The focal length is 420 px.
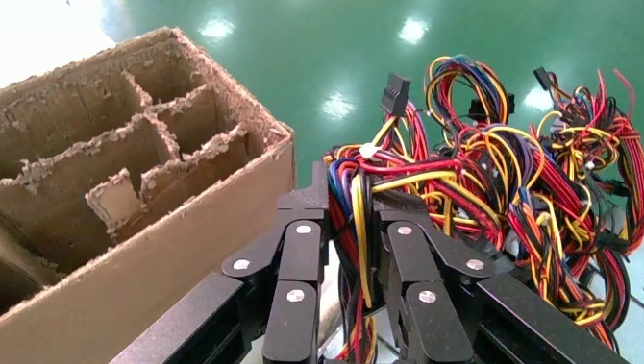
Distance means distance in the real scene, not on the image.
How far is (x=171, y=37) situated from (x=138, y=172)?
0.620 feet

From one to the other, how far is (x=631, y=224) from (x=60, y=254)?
2.064 ft

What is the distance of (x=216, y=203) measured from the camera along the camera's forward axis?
0.438 metres

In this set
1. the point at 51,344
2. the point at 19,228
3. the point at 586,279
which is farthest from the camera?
the point at 19,228

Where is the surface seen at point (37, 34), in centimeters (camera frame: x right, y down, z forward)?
(-66.1, -34.3, 94.8)

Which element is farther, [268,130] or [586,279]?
[268,130]

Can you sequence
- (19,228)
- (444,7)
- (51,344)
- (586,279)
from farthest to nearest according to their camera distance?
(444,7)
(19,228)
(51,344)
(586,279)

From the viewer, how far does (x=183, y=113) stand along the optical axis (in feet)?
1.754

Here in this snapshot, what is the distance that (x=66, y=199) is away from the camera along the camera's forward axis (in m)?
0.491

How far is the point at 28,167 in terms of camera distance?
0.431m

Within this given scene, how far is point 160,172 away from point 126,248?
101 mm

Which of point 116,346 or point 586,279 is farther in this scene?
point 116,346

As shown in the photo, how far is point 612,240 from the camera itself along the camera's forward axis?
29.0 centimetres

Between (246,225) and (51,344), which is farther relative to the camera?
(246,225)

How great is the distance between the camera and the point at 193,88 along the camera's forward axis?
0.590 metres

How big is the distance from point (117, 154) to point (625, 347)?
20.72 inches

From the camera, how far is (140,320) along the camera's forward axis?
49.2 cm

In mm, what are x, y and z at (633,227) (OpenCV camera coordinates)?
(247, 36, 332)

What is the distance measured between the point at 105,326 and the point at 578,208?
0.451 meters

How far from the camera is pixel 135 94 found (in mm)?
525

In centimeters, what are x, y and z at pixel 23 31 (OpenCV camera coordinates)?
(-69.2, -35.0, 94.8)

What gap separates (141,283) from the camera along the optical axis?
1.442 ft

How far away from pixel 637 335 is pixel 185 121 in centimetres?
51.0
